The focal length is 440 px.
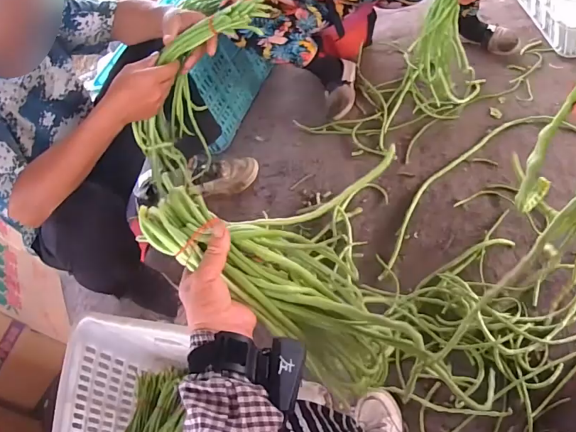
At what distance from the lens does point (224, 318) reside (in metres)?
0.387

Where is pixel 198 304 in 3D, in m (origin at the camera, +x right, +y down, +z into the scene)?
(-0.084, 0.077, 0.386)

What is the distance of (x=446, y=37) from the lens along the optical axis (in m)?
0.771

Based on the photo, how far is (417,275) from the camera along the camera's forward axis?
0.804m

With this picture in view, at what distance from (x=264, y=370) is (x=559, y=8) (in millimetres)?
1081

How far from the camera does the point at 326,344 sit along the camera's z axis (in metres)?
0.455

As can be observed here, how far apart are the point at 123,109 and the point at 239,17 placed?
226mm

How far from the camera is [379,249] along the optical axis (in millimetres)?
881

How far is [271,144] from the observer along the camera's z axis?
1.189 metres

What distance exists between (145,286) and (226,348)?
1.758 ft

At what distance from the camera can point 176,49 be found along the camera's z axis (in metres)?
0.659

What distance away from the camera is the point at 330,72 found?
3.684 feet

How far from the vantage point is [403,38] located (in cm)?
122.8

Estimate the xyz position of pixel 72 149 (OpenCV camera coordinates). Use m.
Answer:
(-0.369, -0.105, 0.659)

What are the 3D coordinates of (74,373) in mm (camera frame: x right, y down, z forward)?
(-410, 267, 691)

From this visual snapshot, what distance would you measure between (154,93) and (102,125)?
9.9cm
